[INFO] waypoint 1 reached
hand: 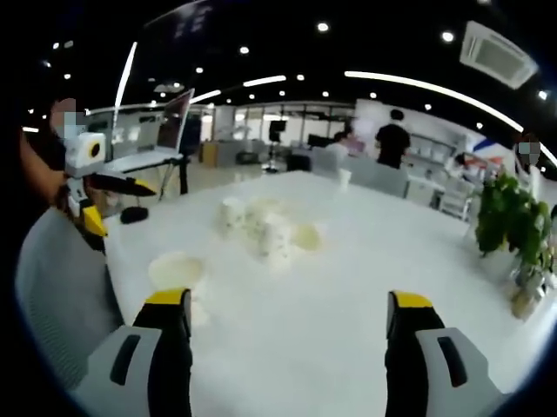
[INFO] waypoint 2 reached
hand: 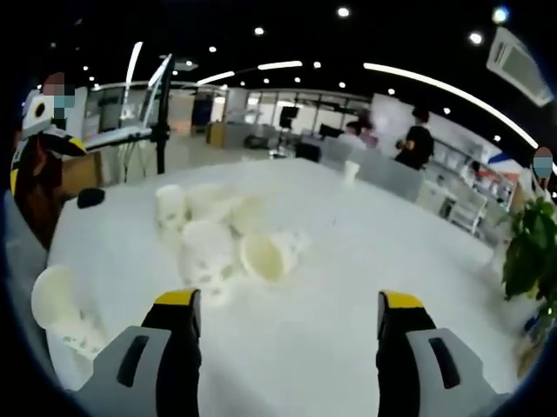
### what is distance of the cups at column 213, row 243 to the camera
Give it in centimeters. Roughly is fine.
17cm

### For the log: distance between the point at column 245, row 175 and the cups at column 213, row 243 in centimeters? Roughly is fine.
50cm

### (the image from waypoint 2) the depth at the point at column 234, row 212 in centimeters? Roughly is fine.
28cm

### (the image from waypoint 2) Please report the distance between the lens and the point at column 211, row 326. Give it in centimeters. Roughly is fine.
16cm

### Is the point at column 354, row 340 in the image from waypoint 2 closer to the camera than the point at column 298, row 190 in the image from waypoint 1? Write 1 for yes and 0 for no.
1

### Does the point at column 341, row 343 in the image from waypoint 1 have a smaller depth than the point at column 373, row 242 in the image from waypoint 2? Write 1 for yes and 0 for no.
1

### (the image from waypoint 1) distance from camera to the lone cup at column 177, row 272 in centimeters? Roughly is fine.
19cm

